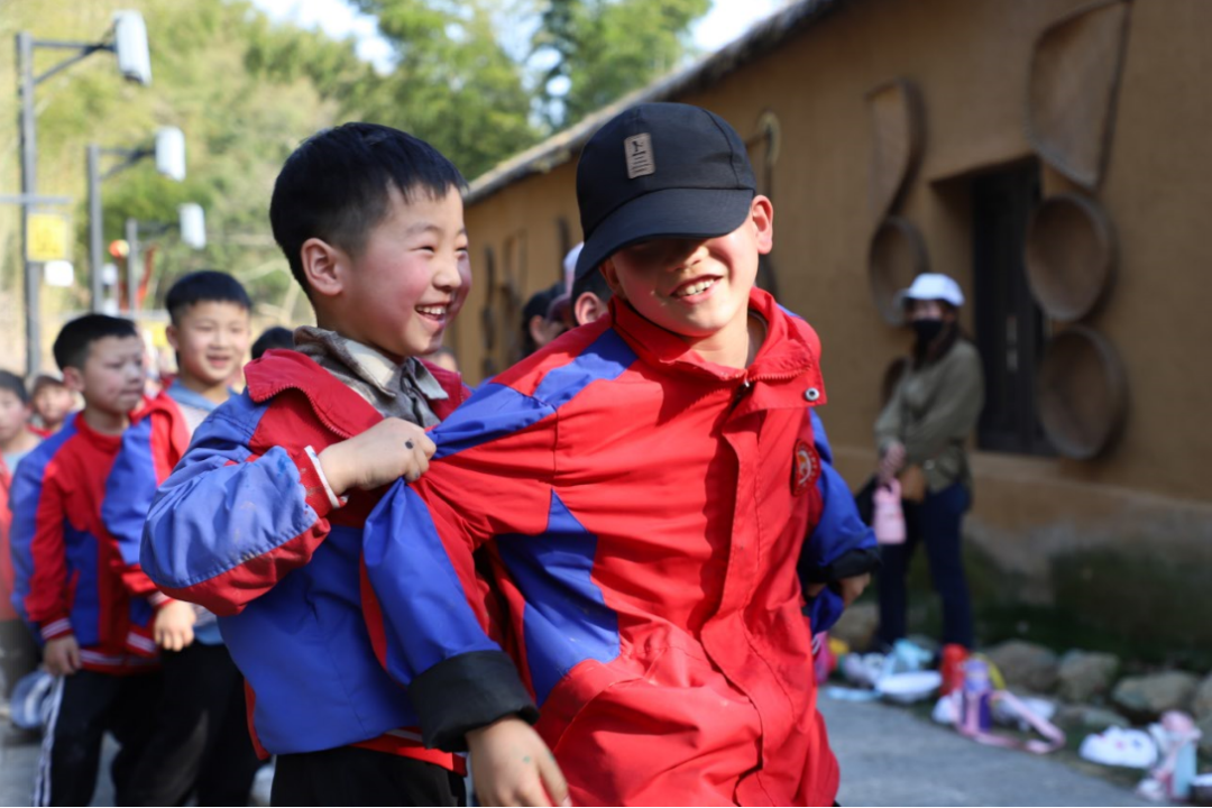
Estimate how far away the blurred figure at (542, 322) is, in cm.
440.2
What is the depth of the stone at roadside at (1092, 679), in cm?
566.4
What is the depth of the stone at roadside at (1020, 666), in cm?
598.0
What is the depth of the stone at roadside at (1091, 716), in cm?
521.9
